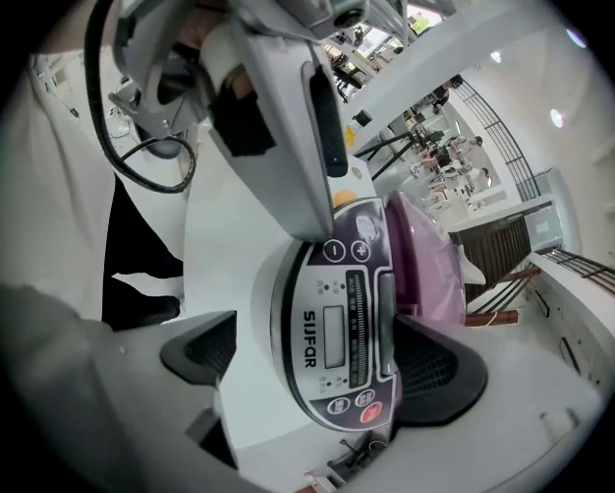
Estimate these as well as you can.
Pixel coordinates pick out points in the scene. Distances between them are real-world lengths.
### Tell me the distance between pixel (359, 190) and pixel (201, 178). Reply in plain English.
About 47.6 cm apart.

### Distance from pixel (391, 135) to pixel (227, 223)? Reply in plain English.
Estimated: 140.1 cm.

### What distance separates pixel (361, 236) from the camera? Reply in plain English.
Approximately 10.6 cm.

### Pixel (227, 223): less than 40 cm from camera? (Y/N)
Y

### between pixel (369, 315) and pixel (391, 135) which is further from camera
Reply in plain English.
That would be pixel (391, 135).

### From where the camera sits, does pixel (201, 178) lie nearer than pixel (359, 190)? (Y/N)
Y

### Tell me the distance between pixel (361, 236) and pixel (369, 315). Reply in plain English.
Looks like 5.6 cm.

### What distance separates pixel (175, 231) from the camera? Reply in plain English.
Close to 84.9 cm.

